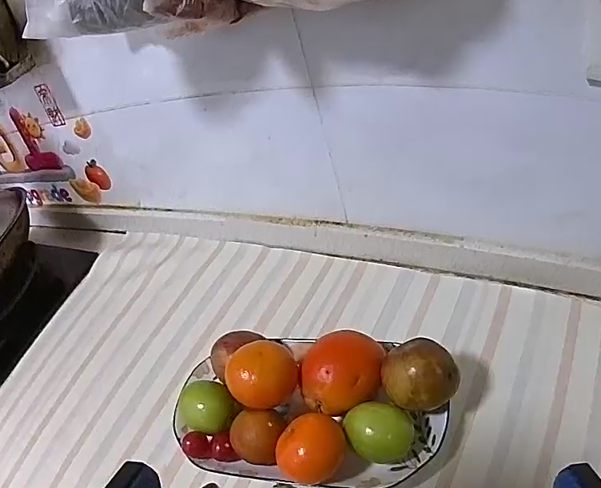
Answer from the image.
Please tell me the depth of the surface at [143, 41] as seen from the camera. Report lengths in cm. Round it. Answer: 54
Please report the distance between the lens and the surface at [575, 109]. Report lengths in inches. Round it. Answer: 15
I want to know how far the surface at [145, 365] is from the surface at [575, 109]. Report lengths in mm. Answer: 545
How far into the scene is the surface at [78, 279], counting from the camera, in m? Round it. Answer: 0.77
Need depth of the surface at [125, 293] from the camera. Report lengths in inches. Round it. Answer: 28
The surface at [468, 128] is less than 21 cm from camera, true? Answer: No
